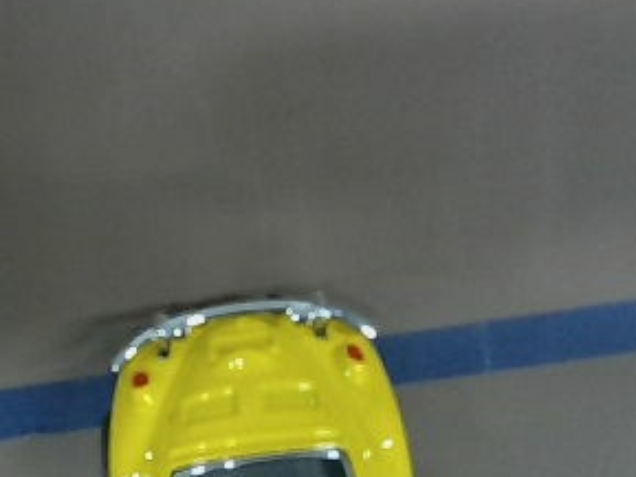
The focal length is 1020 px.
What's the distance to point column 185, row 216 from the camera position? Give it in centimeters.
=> Point column 185, row 216 sits about 16.8 centimeters away.
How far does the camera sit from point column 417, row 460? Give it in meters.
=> About 0.189 meters from the camera.
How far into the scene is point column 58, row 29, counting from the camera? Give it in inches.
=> Around 6.1 inches.
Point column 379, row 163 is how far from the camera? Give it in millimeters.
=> About 169 millimeters.
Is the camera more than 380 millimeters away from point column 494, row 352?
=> no
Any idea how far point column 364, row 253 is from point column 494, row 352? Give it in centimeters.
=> I'd say 3.0 centimeters.
